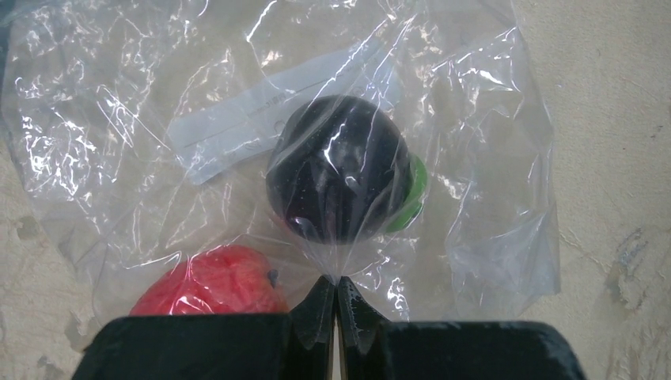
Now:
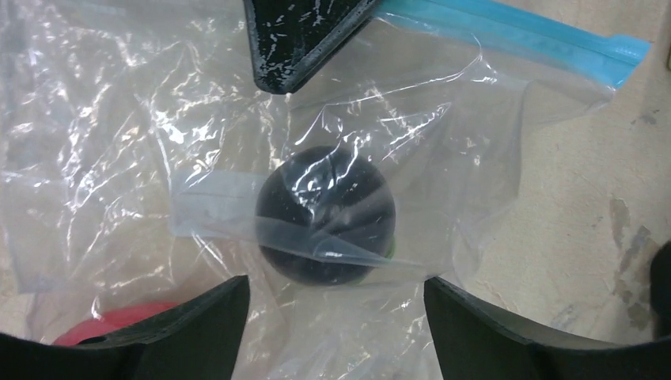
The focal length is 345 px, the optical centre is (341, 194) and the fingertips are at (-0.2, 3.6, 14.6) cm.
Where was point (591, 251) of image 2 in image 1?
[654, 165]
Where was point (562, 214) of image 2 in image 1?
[615, 126]
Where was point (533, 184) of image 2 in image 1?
[576, 95]
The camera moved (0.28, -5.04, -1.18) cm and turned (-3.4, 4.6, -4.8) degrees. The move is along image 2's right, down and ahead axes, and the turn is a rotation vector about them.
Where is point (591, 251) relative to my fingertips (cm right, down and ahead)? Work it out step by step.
In image 1: (654, 165)
Lens distortion: small
With the camera's turn undone = (654, 165) rotated by (3.4, -4.6, 4.8) degrees = (610, 171)
Shift in y = 171 − 251 = -80 px
Pixels from centre = 171 − 194 = -23 px
Depth = (focal length × move down − pixels from centre × move ahead) / shift = (345 × (-5.04) − (-23) × (-1.18)) / (-80) = (-1738.8 − 27.14) / (-80) = -1765.94 / (-80) = 22.1 cm
Right of the camera ≈ 16.3 cm
Down from the camera ≈ 3.7 cm
Offset = (right, down, depth) − fingertips = (16.3, 3.7, 22.1) − (-0.2, 3.6, 14.6) = (16.5, 0.1, 7.5) cm
Is that point where the fingertips would close? no
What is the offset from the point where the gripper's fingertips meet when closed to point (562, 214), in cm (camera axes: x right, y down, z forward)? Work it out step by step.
In image 1: (615, 126)
Lens distortion: small
With the camera's turn undone = (615, 126) rotated by (3.4, -4.6, 4.8) degrees = (580, 130)
Shift in y = 130 − 214 = -84 px
Pixels from centre = 130 − 194 = -64 px
Depth = (focal length × move down − pixels from centre × move ahead) / shift = (345 × (-5.04) − (-64) × (-1.18)) / (-84) = (-1738.8 − 75.52) / (-84) = -1814.32 / (-84) = 21.6 cm
Right of the camera ≈ 14.0 cm
Down from the camera ≈ 1.3 cm
Offset = (right, down, depth) − fingertips = (14.0, 1.3, 21.6) − (-0.2, 3.6, 14.6) = (14.2, -2.3, 7.0) cm
Is that point where the fingertips would close? no
